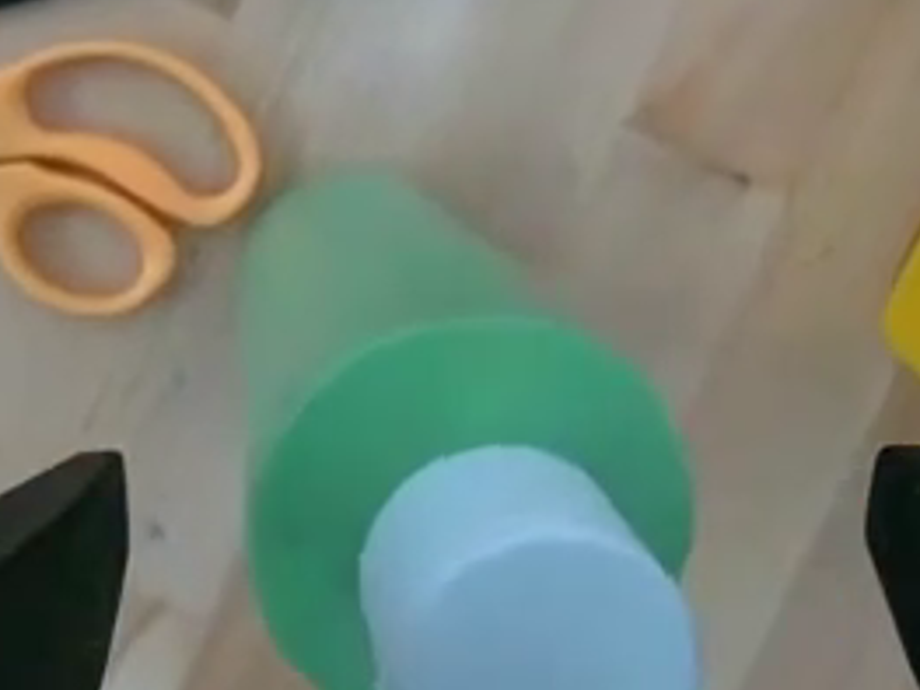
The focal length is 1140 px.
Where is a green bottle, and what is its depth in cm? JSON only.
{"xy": [442, 516], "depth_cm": 10.0}
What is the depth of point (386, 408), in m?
0.115
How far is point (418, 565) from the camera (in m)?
0.096
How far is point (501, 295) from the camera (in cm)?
13.2
